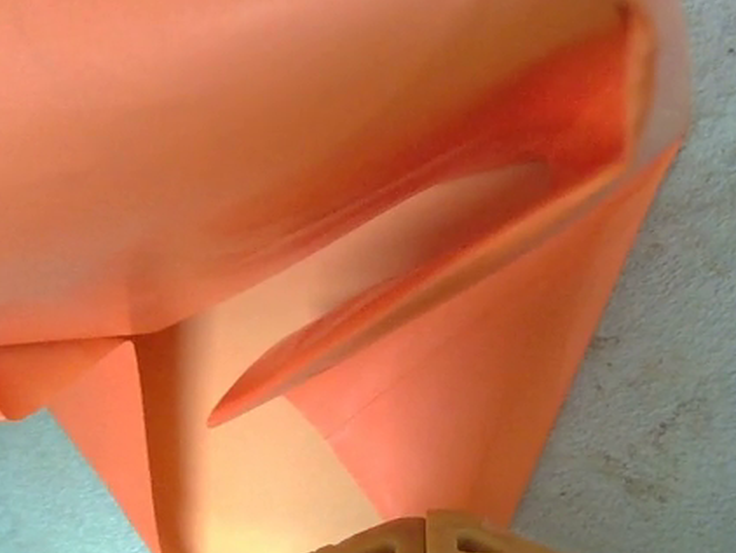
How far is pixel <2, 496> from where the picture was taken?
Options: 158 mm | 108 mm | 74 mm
158 mm
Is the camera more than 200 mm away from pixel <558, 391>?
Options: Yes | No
No
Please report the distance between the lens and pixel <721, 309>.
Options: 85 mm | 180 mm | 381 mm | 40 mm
85 mm
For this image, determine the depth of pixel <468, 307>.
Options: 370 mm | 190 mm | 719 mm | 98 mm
98 mm
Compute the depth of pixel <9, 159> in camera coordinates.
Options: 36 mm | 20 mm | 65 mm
65 mm
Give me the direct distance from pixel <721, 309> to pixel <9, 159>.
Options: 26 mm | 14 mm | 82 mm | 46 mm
82 mm
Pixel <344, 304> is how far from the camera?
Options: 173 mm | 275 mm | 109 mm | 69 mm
109 mm
